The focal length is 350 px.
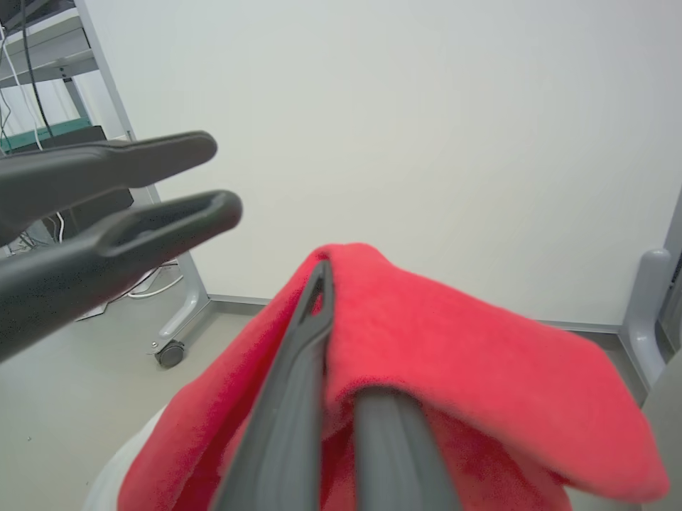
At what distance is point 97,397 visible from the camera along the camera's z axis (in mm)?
771

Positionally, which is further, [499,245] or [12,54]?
[12,54]

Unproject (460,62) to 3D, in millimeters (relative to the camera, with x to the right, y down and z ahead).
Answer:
(169, -275, 484)

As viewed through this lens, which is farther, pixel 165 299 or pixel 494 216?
pixel 165 299

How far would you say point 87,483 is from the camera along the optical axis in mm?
596

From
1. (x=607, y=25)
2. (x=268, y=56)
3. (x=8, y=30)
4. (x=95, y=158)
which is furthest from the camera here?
(x=8, y=30)

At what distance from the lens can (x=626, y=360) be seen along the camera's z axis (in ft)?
2.039

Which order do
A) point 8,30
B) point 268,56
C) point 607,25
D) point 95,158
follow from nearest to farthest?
point 95,158, point 607,25, point 268,56, point 8,30

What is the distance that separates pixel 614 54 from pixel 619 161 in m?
0.145

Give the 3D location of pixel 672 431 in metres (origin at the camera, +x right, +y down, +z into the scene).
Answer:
(0.315, 0.168, 0.313)

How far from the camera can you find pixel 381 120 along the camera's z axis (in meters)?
0.558

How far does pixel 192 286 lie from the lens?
2.924ft

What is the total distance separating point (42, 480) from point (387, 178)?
844 mm

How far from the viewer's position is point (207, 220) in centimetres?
12.0

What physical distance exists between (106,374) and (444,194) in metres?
0.879

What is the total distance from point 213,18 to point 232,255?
47.3 cm

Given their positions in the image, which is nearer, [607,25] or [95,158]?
[95,158]

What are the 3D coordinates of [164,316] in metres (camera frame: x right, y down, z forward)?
(-0.515, 0.179, 1.000)

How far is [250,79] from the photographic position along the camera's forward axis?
0.587 m

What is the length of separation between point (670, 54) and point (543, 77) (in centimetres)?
14.7

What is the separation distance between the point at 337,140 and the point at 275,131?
0.117m

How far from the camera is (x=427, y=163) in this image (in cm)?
57.1

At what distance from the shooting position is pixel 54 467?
633 mm
